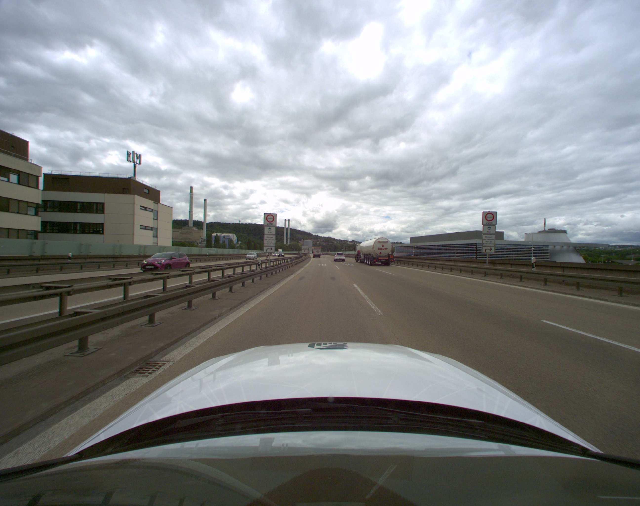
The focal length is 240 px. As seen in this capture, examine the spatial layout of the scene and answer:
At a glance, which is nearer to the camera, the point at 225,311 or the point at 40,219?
the point at 225,311

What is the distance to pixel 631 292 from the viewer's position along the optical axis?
27.2 feet

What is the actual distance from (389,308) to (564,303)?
17.7 ft

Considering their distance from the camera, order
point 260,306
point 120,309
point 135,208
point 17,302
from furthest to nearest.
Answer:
point 135,208
point 260,306
point 17,302
point 120,309

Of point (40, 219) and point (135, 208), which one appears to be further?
point (135, 208)

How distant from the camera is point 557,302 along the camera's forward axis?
728 cm

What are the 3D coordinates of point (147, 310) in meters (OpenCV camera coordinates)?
(-3.08, 1.01, 4.18)

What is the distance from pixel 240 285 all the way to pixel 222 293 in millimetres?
1963

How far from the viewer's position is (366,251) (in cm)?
3246

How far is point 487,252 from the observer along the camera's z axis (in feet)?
50.0

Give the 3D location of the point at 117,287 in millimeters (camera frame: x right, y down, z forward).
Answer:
(-5076, 860, 5875)

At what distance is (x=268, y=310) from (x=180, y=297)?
7.28 ft

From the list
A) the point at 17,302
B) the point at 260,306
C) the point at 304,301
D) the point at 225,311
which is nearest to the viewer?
the point at 17,302

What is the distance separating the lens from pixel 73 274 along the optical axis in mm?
15511

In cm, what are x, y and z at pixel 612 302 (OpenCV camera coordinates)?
(872, 152, 725)

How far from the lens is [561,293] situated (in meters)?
8.93

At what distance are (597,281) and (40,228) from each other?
62372mm

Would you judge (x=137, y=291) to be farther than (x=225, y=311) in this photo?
Yes

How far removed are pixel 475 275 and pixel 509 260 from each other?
2.00m

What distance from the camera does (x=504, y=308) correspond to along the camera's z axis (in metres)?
6.61

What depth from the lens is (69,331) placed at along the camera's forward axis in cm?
297

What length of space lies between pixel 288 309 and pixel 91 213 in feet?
201

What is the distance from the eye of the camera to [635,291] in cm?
830
